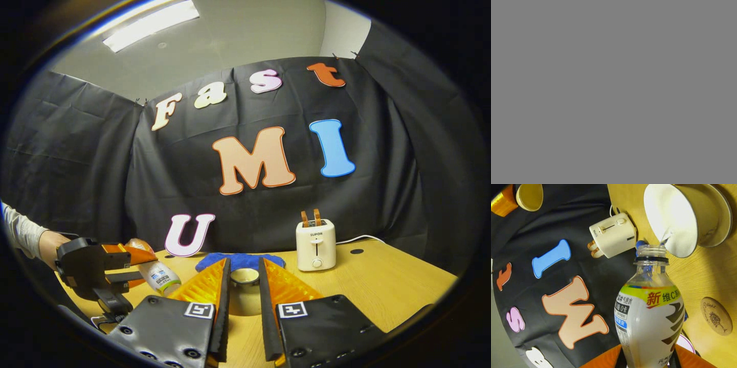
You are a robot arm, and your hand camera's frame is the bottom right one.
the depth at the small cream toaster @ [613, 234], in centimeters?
44.4 cm
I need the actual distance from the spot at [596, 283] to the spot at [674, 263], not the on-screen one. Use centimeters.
47.9 cm
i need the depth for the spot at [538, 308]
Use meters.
0.722 m
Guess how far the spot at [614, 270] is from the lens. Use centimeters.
69.2 cm
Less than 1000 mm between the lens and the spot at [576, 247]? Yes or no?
yes
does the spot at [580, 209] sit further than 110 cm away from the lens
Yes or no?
no
